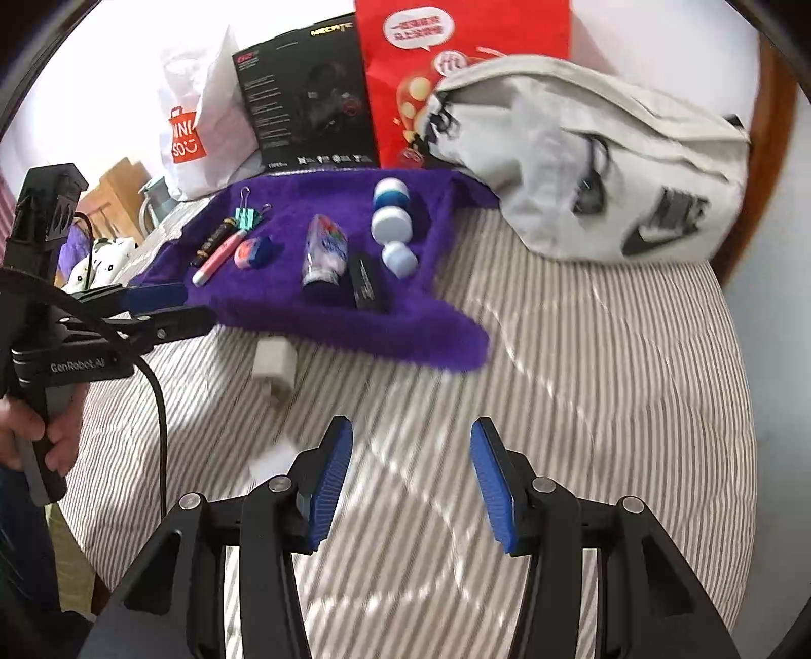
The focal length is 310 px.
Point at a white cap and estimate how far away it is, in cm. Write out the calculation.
Position in the image: (390, 223)
Edges: (371, 227), (411, 223)
Span in the image = √((411 - 371)² + (227 - 223)²) = 40 px
Physical span ≈ 3.5 cm
Distance from the camera = focal length × physical span / span in the image = 310 × 3.5 / 40 = 27.1 cm
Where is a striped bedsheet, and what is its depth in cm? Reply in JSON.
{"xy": [612, 374], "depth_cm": 19.5}
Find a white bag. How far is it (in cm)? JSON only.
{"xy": [598, 168], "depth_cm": 17.2}
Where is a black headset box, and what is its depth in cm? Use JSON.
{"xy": [308, 108], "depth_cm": 32.0}
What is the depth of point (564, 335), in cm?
21.7
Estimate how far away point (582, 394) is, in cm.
19.0
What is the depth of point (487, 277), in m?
0.255
